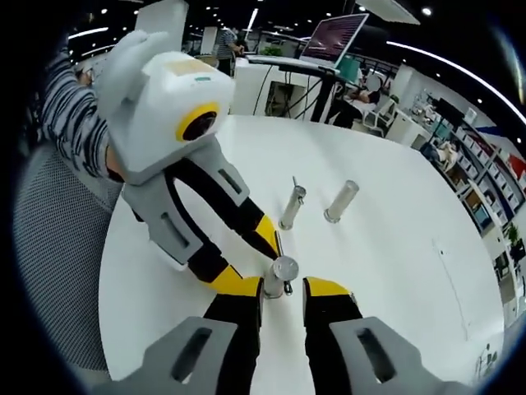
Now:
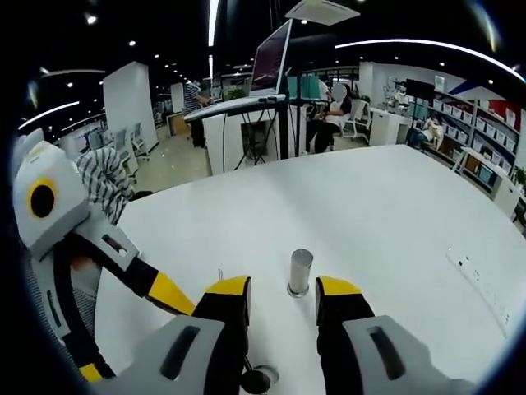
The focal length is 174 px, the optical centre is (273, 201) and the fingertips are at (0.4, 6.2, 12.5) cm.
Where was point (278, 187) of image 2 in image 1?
[316, 143]
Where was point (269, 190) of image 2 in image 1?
[310, 142]
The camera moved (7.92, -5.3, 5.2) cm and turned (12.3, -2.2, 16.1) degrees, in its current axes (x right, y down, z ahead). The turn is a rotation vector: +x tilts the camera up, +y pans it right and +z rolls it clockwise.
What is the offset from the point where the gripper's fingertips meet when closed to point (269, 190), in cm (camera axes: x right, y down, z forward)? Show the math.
Same point in image 1: (310, 142)
Lens distortion: small
Corrected for the turn = (310, 142) rotated by (-12.3, 2.2, -16.1) degrees = (303, 172)
Disparity in x = 303 - 269 = 34 px
Pixels from centre = 303 - 273 = 30 px
Depth = (focal length · move right - pixels from centre · move ahead) / disparity = (174 · 7.92 - 30 · 5.2) / 34 = (1378.08 - 156) / 34 = 1222.08 / 34 = 35.9 cm
Right of the camera = (x - centre x) · depth / focal length = (269 - 273) · 35.9 / 174 = -0.8 cm
Down from the camera = (y - centre y) · depth / focal length = (190 - 201) · 35.9 / 174 = -2.3 cm
Offset = (right, down, depth) - fingertips = (-0.8, -2.3, 35.9) - (0.4, 6.2, 12.5) = (-1.2, -8.5, 23.4) cm
Is that point where the fingertips would close? no
